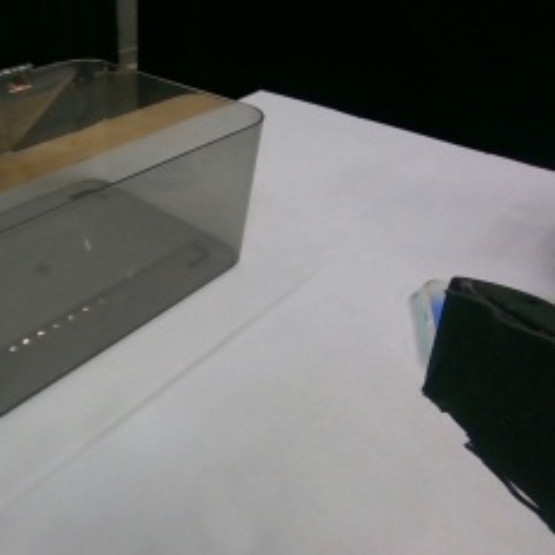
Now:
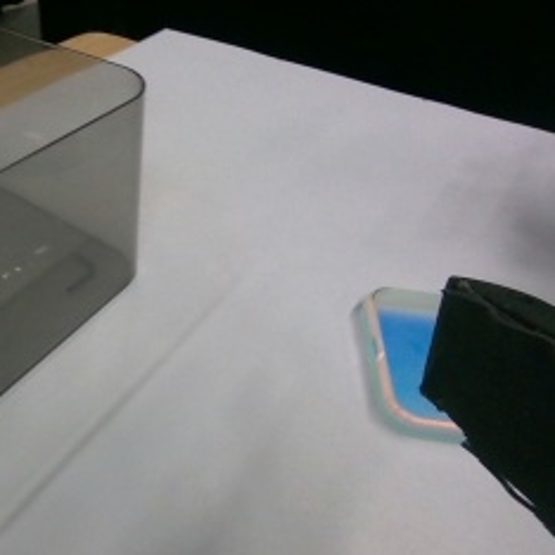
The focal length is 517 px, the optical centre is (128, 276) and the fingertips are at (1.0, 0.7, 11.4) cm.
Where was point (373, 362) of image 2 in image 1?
[424, 329]
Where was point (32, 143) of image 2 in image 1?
[164, 157]
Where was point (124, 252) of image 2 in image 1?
[231, 244]
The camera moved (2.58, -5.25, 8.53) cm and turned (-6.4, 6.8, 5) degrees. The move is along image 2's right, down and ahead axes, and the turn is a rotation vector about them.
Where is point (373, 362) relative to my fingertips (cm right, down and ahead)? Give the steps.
In image 1: (424, 329)
Lens distortion: small
Without the rotation = (424, 329) rotated by (6.4, -6.8, -5) degrees = (348, 248)
Disparity in y = 248 − 362 = -114 px
Pixels from centre = 248 − 276 = -28 px
Depth = (focal length × move down − pixels from centre × move ahead) ÷ disparity = (517 × (-5.25) − (-28) × 8.53) ÷ (-114) = (-2714.25 − (-238.84)) ÷ (-114) = -2475.41 ÷ (-114) = 21.7 cm
Right of the camera = (x − centre x) × depth ÷ focal length = (373 − 128) × 21.7 ÷ 517 = 10.3 cm
Down from the camera = (y − centre y) × depth ÷ focal length = (362 − 276) × 21.7 ÷ 517 = 3.6 cm
From the fingertips = (right, down, depth) − fingertips = (10.3, 3.6, 21.7) − (1.0, 0.7, 11.4) = (9.3, 2.9, 10.3) cm
Between the fingers? no
